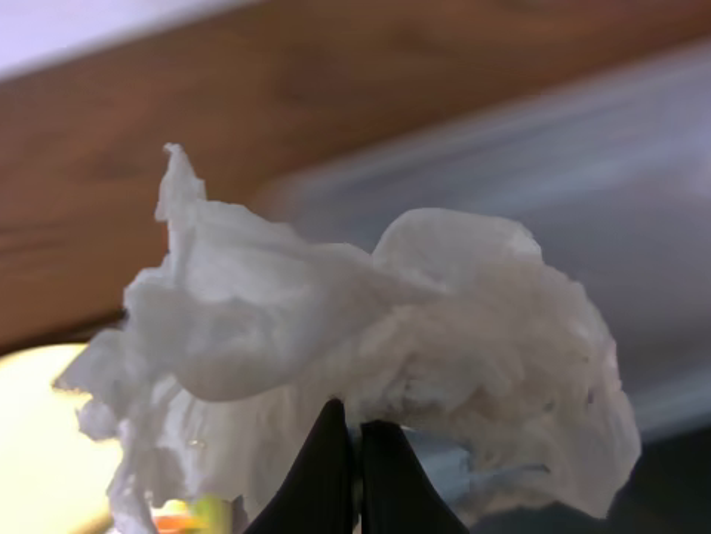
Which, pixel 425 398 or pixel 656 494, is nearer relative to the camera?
pixel 425 398

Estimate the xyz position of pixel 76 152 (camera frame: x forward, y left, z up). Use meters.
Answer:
(0.344, 0.203, 0.084)

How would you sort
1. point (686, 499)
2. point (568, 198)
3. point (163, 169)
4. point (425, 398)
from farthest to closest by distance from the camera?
point (163, 169) > point (568, 198) > point (686, 499) > point (425, 398)

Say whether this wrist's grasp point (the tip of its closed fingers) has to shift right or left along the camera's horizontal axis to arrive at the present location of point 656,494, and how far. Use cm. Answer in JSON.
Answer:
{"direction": "right", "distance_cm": 16.1}

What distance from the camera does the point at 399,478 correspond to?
0.066 m

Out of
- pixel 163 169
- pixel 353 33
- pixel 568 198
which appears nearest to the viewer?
pixel 568 198

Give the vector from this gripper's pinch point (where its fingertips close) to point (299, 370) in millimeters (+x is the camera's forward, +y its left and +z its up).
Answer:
(8, 10, 12)

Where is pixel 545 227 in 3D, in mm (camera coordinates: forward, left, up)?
(302, -119, 24)

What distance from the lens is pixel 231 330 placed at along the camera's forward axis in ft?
0.356

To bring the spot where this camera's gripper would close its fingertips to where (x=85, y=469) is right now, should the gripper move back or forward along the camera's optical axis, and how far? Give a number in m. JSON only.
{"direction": "forward", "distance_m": 0.173}

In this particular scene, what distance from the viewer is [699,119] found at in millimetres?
317

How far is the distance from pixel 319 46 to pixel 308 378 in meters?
0.318

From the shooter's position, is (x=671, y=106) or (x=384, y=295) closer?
(x=384, y=295)

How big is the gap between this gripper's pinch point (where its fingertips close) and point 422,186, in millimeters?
243

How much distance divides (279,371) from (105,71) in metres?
0.356

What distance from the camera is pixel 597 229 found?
298 millimetres

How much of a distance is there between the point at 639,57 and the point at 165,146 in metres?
0.341

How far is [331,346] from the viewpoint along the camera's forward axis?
10.2 cm

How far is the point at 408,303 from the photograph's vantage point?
10.3 centimetres

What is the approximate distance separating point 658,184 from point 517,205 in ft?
0.290

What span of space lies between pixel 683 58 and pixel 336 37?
0.803 ft

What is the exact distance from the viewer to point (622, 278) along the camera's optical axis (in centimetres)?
28.8

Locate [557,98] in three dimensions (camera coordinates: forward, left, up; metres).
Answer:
(0.331, -0.139, 0.116)

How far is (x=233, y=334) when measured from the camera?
10.8 cm

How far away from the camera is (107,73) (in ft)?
1.187

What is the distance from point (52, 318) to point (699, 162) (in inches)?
16.83
